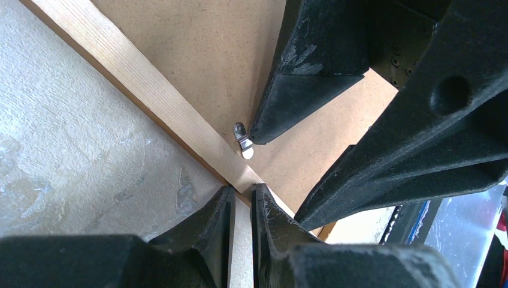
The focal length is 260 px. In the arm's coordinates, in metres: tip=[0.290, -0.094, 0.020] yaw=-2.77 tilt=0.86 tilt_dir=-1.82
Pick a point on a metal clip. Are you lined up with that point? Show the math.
Metal clip: at (242, 140)
Going straight down, the gripper lands at: (244, 190)
Gap right in the picture: about 0.002 m
Gap up in the picture: about 0.028 m
Picture right, in the arm's axes = (cos(yaw), sin(yaw)) = (cos(-2.77), sin(-2.77)) = (-0.932, -0.363)
Picture up, in the arm's axes = (-sin(yaw), cos(yaw)) = (0.363, -0.932)
Move = gap right * picture right + gap up * picture up = 0.002 * (-0.932, -0.363) + 0.028 * (0.363, -0.932) = (0.008, -0.027) m
Target = tip + move = (0.290, -0.094) + (0.008, -0.027) = (0.298, -0.121) m
Distance to move = sqrt(0.008^2 + (-0.027)^2) = 0.028 m
Lined up (within 0.02 m)? 0.028 >= 0.02, so no
